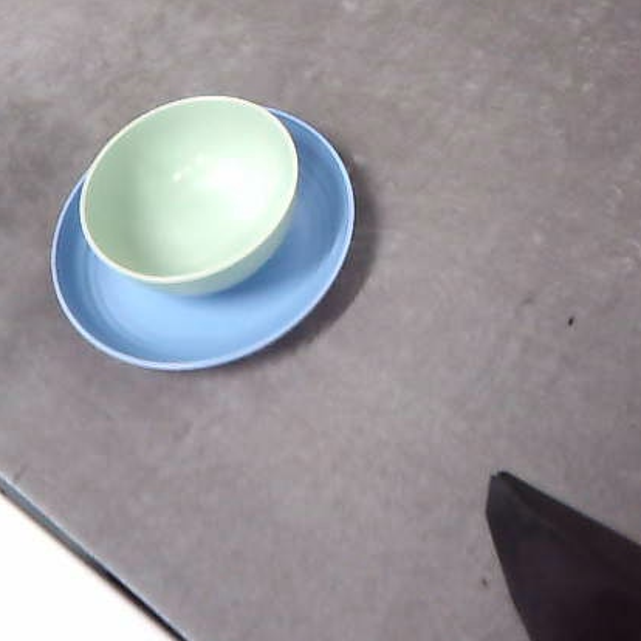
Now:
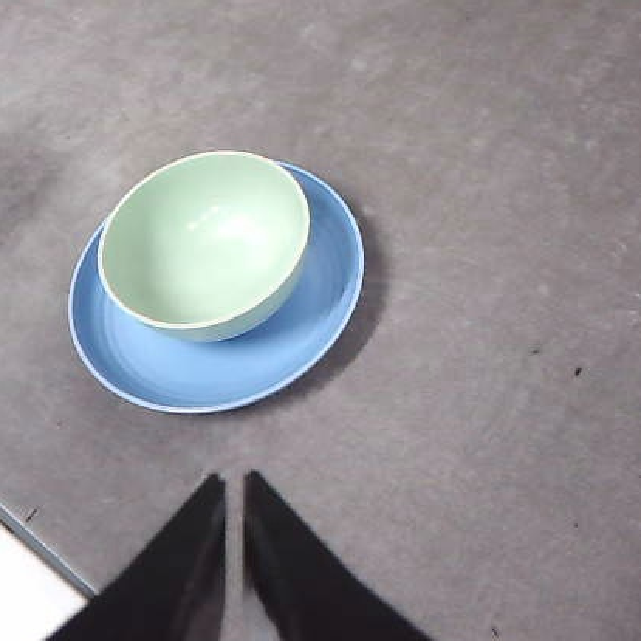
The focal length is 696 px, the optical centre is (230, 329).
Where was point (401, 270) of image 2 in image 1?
[392, 219]
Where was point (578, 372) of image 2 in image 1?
[571, 322]
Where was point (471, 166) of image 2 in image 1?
[465, 111]
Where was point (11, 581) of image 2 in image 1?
[1, 538]
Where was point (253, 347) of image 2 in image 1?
[241, 301]
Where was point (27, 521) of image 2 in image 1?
[15, 479]
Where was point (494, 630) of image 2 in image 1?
[483, 580]
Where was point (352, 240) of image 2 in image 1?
[342, 189]
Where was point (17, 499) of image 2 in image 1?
[5, 458]
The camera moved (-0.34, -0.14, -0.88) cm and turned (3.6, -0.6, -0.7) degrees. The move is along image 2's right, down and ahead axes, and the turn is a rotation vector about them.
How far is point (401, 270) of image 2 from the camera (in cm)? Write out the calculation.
Match in image 1: (392, 219)
Lens distortion: small
Corrected for the turn = (392, 219) rotated by (-3.6, 0.6, 0.7) degrees = (399, 265)
Parallax in y = 265 − 270 = -5 px, too small to triangulate
Estimated depth ≈ 44.6 cm
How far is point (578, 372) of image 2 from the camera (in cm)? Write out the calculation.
Match in image 1: (571, 322)
Lens distortion: small
Corrected for the turn = (571, 322) rotated by (-3.6, 0.6, 0.7) degrees = (580, 370)
Parallax in x = 580 − 578 = 2 px, too small to triangulate
Estimated depth ≈ 38.9 cm
